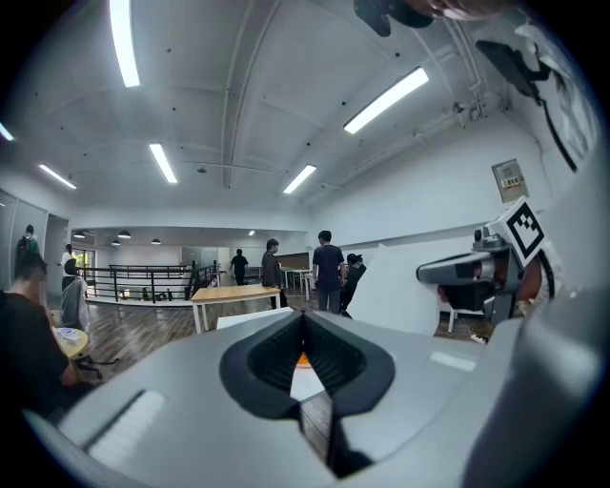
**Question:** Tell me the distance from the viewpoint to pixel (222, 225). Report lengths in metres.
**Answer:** Its depth is about 3.306 metres.

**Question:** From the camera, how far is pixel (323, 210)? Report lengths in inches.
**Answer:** 156.0 inches.

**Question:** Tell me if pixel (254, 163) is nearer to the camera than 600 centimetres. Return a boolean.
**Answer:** True

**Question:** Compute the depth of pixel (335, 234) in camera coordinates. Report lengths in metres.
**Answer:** I'd say 3.615 metres.

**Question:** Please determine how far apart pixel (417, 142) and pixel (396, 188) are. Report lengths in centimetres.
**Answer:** Estimated: 89.2 centimetres.

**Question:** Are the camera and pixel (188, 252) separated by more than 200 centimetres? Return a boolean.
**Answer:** True

